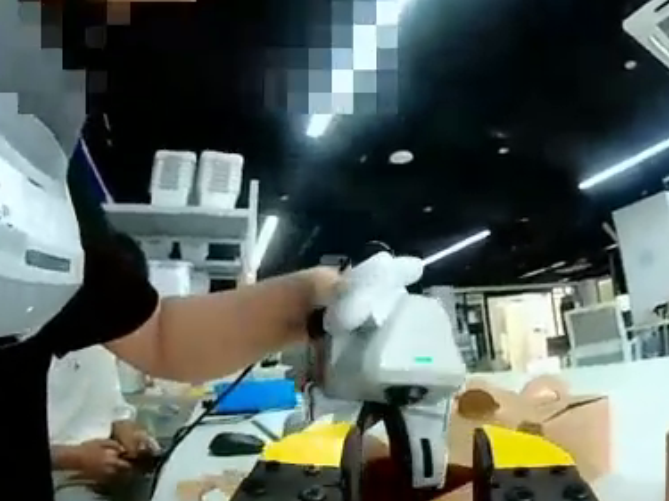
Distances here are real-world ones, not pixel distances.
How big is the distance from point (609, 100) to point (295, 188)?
3209mm

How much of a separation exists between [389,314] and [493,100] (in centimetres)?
298.0

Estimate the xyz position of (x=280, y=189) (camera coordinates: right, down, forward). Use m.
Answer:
(-0.596, -0.655, 4.054)

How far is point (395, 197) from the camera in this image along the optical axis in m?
4.225

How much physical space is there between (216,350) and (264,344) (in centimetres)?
4.9

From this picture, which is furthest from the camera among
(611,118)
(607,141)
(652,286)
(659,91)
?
(652,286)

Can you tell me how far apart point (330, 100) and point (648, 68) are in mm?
2475

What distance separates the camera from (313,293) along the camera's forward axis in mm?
288

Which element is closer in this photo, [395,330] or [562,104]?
[395,330]

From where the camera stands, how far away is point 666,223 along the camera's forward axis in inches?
128.27

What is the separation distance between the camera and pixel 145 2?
1.710 meters

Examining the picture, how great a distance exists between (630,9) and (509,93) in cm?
123.3

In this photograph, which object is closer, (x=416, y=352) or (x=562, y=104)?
(x=416, y=352)

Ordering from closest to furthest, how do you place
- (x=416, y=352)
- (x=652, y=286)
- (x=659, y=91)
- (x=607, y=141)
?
1. (x=416, y=352)
2. (x=659, y=91)
3. (x=607, y=141)
4. (x=652, y=286)

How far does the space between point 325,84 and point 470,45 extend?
1.060m

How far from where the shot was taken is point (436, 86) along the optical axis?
2.550 metres

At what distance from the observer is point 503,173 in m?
3.651

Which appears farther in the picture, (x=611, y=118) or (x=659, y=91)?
(x=611, y=118)

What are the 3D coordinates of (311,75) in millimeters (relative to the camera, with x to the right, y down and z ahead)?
(-209, -1231, 2472)

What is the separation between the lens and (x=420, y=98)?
2694 millimetres

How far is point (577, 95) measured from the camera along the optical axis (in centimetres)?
237.5

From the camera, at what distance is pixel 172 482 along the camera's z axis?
0.406 metres

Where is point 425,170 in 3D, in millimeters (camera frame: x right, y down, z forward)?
(912, -827, 3695)
